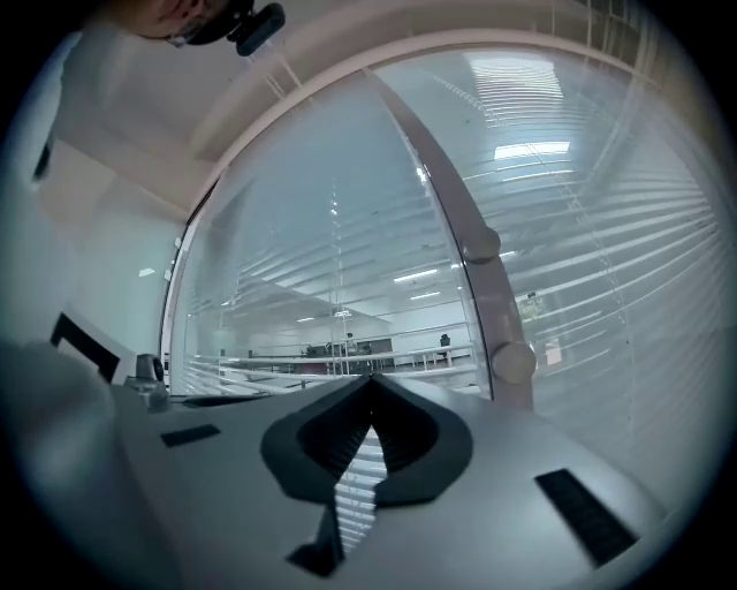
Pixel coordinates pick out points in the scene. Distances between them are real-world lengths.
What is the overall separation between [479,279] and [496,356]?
66mm

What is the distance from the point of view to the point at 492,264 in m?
0.134

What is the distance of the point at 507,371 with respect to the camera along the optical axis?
10.2 centimetres

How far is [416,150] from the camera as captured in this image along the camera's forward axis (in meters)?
0.209

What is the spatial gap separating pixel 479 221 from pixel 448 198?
0.148 ft

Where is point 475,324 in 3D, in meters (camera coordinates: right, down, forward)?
(0.095, 0.029, 0.141)

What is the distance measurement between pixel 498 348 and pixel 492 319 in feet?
0.079

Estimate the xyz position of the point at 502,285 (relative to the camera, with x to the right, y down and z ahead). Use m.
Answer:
(0.114, -0.006, 0.128)

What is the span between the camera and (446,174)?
0.584 ft

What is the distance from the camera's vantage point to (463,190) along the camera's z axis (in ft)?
0.536

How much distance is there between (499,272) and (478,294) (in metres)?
0.027

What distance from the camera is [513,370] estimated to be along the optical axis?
0.099m

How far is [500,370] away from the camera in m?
0.108

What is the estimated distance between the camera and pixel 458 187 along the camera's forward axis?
16.7cm

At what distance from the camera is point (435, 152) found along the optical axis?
193 millimetres

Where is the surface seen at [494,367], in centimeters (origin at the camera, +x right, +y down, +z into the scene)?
(9.9, 5.9, 11.4)
